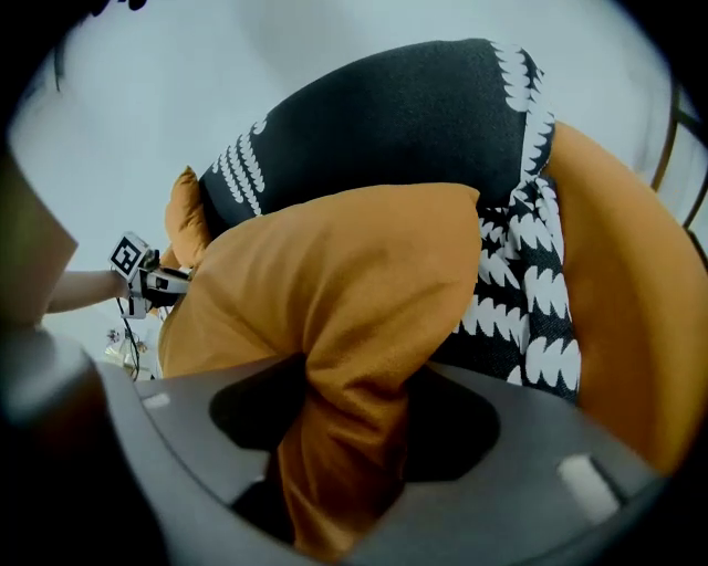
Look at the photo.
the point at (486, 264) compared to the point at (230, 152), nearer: The point at (486, 264).
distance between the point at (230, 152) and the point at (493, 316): 63 centimetres.
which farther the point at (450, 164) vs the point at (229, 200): The point at (229, 200).
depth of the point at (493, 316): 13 centimetres.
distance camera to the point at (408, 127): 18 centimetres.
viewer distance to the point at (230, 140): 33 centimetres.
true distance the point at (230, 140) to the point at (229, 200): 19 centimetres.
